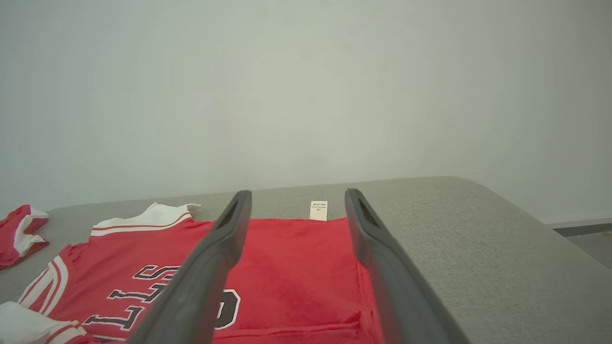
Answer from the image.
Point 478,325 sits 20.6 cm from the camera.
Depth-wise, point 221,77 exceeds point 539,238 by 29.2 cm.
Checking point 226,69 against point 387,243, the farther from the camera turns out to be point 226,69.
